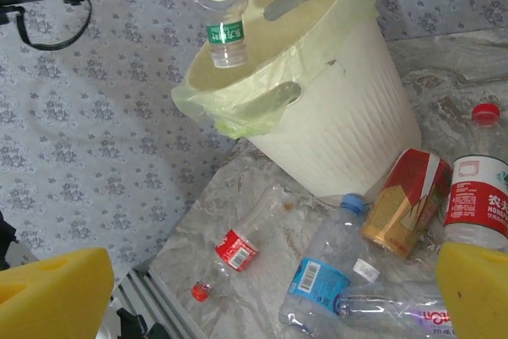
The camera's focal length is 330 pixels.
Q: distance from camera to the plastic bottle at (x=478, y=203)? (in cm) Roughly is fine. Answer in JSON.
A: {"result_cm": 36}
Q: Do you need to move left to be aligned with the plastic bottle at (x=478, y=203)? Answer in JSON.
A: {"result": false}
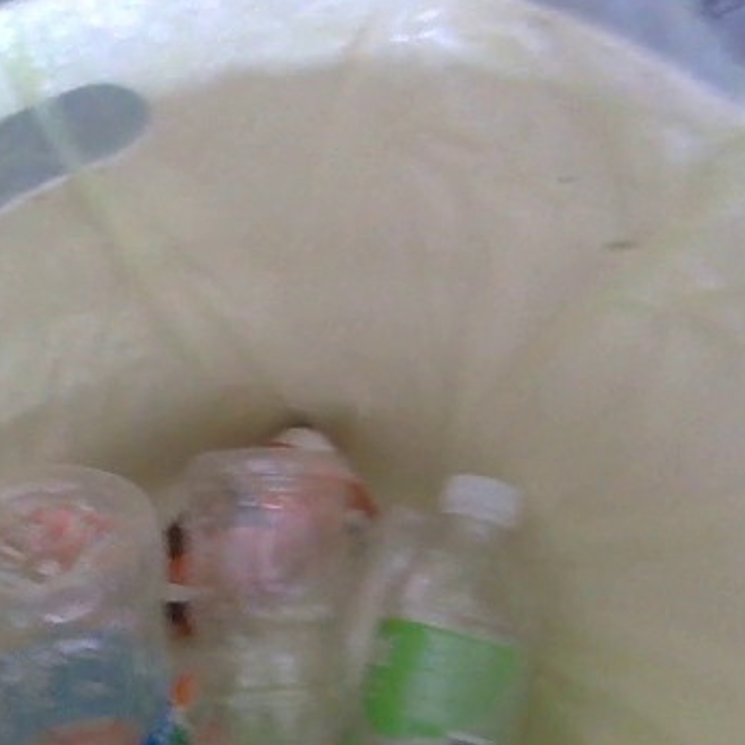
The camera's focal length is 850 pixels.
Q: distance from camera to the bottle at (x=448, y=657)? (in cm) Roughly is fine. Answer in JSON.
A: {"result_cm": 31}
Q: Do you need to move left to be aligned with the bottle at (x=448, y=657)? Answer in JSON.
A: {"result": false}
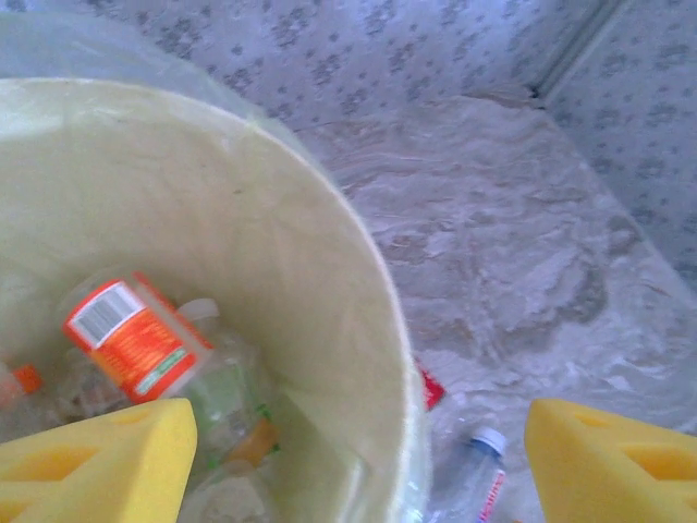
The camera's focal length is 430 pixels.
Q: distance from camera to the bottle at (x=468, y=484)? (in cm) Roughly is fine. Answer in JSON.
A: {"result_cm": 40}
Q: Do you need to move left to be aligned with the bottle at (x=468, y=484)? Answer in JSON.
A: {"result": false}
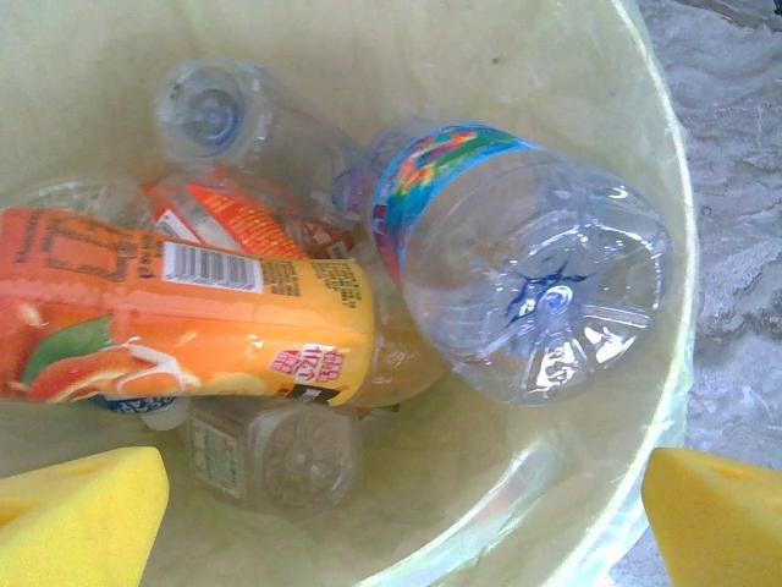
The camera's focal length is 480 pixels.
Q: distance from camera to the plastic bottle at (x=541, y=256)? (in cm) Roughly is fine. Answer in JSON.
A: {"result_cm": 13}
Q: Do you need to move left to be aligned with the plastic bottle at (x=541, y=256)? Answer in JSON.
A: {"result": false}
